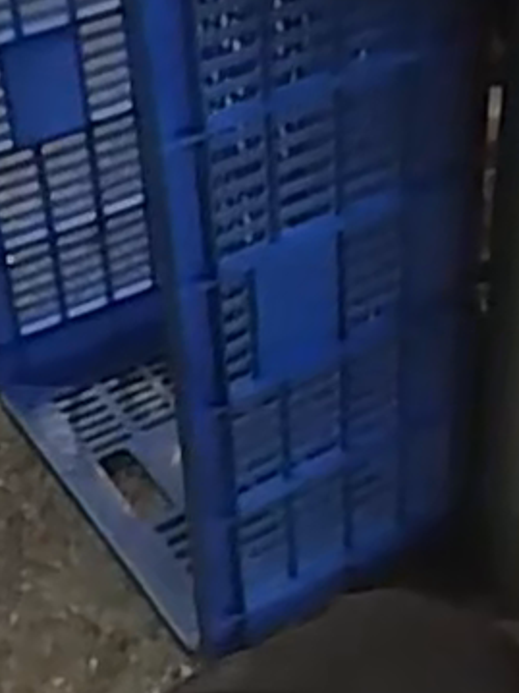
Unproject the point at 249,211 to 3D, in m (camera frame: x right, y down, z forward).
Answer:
(-0.006, -0.082, 0.799)

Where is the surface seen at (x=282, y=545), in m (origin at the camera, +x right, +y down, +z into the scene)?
(0.016, 0.141, 0.950)

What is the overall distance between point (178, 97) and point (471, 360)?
13.50 inches

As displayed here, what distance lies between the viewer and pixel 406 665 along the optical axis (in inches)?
17.46

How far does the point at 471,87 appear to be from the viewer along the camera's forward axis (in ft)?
2.77

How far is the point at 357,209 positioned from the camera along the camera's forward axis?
85.2 centimetres

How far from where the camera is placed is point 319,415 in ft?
3.03

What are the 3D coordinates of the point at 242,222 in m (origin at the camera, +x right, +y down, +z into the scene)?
(-0.011, -0.075, 0.799)

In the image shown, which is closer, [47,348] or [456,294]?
[456,294]

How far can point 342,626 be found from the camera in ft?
1.53

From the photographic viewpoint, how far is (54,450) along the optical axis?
1.22 meters

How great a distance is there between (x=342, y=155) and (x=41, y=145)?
413 mm

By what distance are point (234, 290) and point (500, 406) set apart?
0.24 meters

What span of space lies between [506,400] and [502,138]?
0.19 metres

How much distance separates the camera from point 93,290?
4.176ft

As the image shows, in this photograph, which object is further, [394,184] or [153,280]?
[153,280]

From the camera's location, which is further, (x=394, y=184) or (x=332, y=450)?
(x=332, y=450)

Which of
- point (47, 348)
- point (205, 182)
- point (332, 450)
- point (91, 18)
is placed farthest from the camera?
point (47, 348)

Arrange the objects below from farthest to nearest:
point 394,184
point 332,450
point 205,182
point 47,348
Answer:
point 47,348 > point 332,450 > point 394,184 > point 205,182

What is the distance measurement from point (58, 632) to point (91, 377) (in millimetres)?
306

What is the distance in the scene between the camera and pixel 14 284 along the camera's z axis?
1.23 meters

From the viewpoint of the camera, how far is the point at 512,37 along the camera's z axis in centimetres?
82.2

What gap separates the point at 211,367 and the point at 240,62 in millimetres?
195
